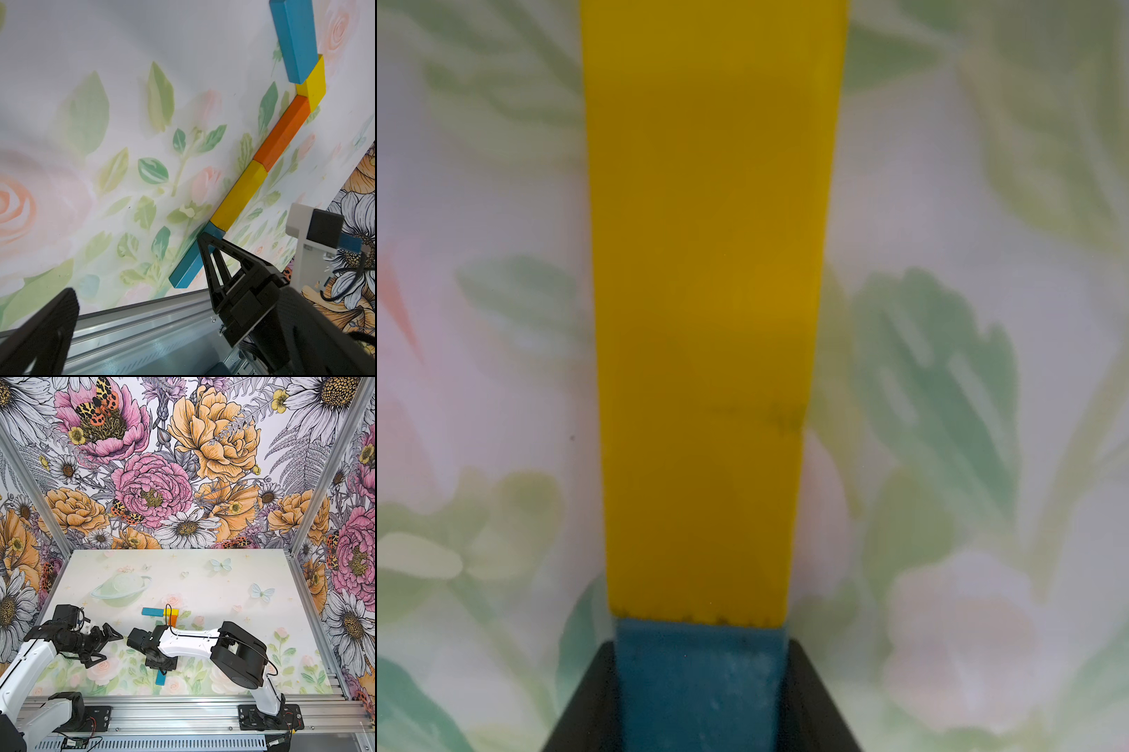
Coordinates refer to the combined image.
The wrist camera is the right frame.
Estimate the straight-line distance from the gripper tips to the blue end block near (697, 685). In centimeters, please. About 1.6 centimeters from the blue end block near (697, 685).
